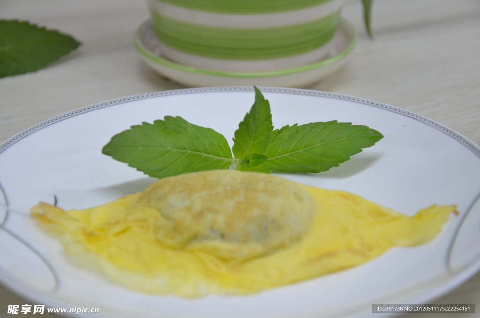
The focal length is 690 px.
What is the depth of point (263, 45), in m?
0.40
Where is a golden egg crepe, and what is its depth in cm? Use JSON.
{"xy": [233, 233], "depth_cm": 26.9}
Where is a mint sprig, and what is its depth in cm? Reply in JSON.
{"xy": [247, 146], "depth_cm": 31.3}
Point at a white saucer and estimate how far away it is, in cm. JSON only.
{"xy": [245, 78], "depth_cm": 38.9}
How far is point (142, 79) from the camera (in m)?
0.44
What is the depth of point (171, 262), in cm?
26.7
